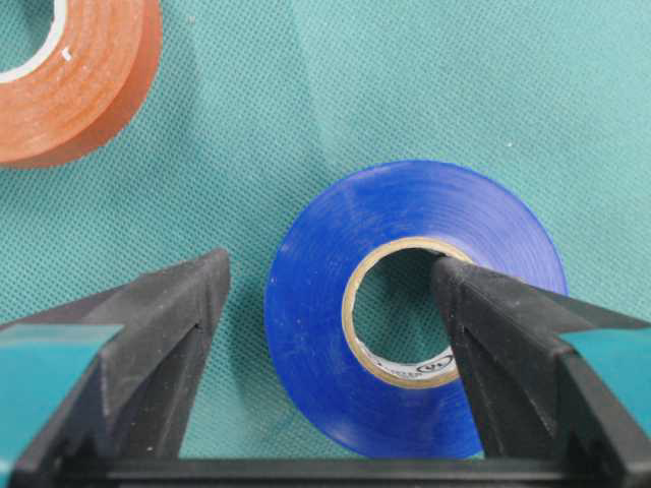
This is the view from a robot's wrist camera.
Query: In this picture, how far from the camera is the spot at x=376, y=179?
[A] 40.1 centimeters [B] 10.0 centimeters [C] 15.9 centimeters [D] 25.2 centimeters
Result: [C]
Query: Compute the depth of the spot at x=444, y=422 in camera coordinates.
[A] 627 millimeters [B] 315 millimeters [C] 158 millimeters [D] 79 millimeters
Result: [C]
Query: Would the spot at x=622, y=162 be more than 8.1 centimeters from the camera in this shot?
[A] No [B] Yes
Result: [B]
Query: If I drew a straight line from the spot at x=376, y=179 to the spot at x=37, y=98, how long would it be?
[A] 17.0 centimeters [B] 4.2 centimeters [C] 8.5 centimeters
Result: [C]
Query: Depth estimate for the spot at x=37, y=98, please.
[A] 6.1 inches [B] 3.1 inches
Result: [A]
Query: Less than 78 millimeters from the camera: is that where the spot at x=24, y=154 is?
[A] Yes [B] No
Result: [B]
